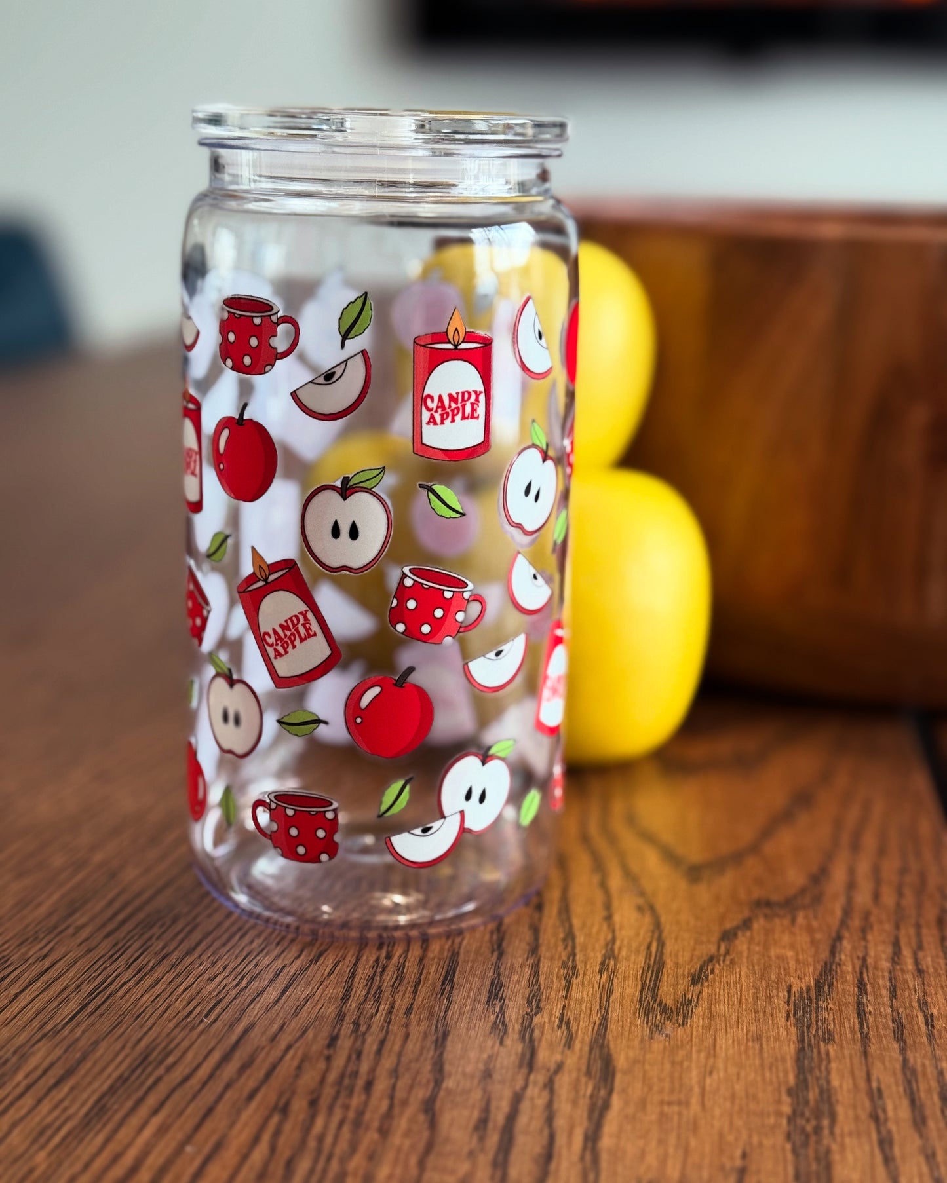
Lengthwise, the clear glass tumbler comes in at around 156 mm.
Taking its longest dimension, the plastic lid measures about 66 mm.
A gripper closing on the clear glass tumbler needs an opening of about 72 mm.
